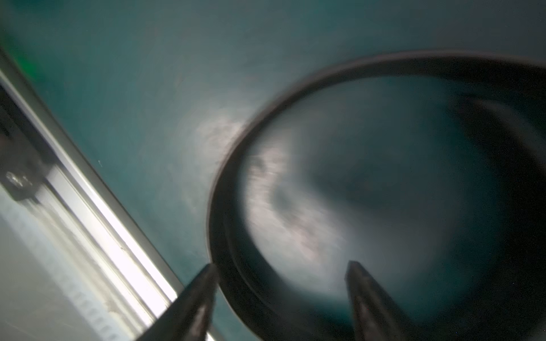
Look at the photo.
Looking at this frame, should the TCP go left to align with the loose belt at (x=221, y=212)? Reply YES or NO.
YES

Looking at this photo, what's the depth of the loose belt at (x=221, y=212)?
5.9 in

